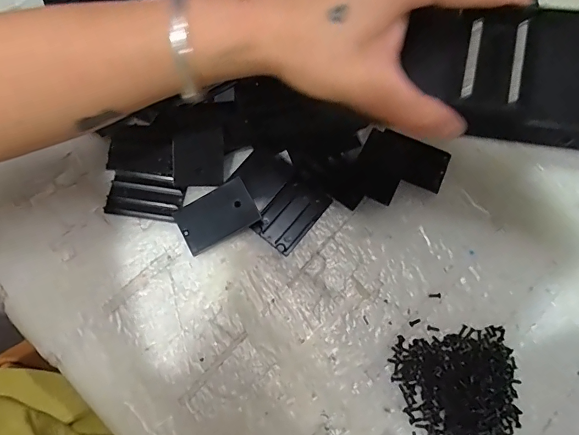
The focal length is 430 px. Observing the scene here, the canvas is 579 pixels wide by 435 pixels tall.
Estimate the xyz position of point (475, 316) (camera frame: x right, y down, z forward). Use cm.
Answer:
(12.9, 6.8, 29.7)

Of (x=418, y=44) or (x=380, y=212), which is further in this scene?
(x=380, y=212)

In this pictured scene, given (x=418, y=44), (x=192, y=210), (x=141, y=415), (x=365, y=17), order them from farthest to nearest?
(x=192, y=210)
(x=141, y=415)
(x=418, y=44)
(x=365, y=17)

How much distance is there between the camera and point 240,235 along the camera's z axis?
31.0 cm

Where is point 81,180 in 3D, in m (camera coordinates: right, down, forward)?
(-0.157, -0.028, 0.324)

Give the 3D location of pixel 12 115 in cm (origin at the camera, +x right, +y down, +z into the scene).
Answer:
(-14.2, -5.2, 22.1)

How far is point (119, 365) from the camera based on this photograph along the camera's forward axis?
11.06 inches

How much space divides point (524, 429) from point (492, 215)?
0.475 ft

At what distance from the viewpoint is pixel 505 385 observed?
27.7cm

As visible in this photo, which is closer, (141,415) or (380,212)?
(141,415)

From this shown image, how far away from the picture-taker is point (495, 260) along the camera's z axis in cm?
31.2

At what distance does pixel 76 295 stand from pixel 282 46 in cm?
21.6

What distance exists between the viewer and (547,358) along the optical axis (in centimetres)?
28.7

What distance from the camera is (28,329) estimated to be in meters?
0.29

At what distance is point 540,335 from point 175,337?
0.812ft

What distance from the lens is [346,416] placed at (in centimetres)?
27.5

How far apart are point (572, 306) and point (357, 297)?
150 mm

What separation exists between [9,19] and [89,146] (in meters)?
0.13

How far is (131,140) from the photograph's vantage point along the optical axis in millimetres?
325

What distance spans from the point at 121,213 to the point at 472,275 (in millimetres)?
259

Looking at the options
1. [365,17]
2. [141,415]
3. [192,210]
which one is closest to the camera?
[365,17]

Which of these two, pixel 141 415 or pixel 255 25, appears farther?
pixel 141 415

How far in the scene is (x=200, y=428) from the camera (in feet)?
0.89
